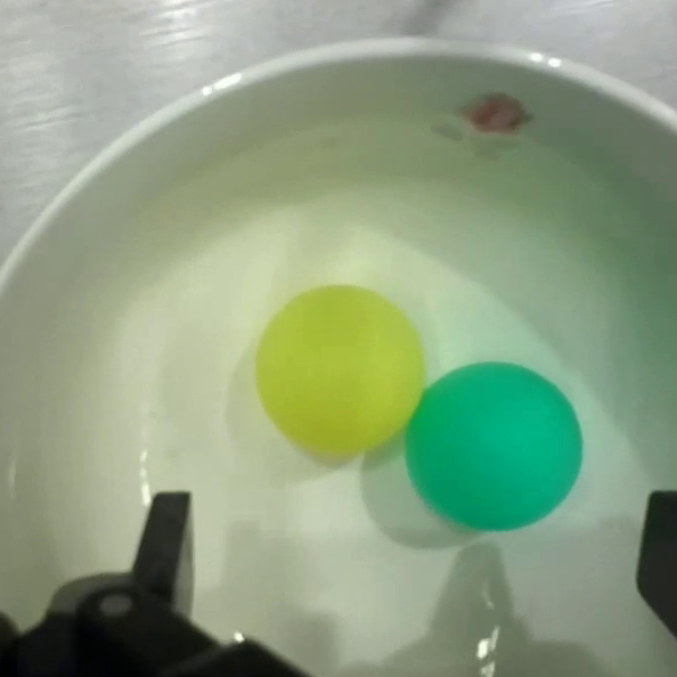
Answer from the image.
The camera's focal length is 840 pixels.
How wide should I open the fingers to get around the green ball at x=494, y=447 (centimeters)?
4.0 centimeters
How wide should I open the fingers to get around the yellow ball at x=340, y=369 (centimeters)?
4.0 centimeters
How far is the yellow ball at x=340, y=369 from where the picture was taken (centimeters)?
19.2 centimeters
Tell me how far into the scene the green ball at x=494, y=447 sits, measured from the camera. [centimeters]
18.7 centimeters
